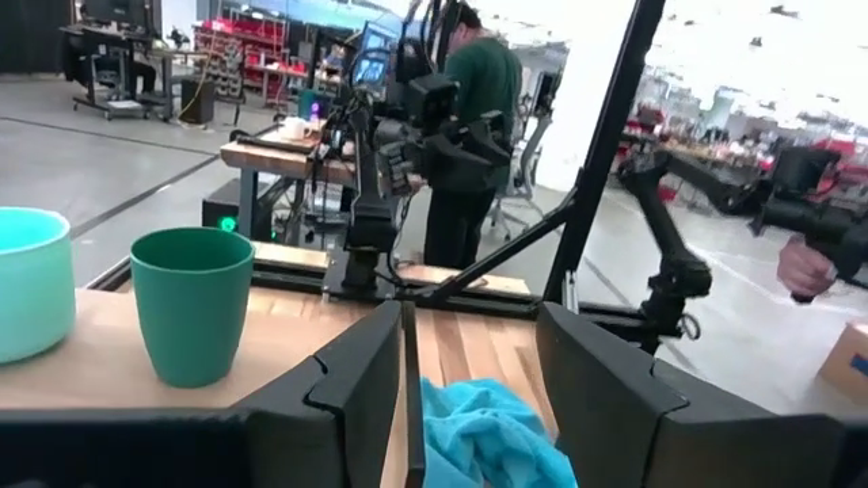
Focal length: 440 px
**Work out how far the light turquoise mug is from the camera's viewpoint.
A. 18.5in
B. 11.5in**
B. 11.5in

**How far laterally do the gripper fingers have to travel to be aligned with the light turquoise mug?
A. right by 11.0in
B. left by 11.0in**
B. left by 11.0in

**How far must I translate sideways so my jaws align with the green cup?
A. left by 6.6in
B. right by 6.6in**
A. left by 6.6in

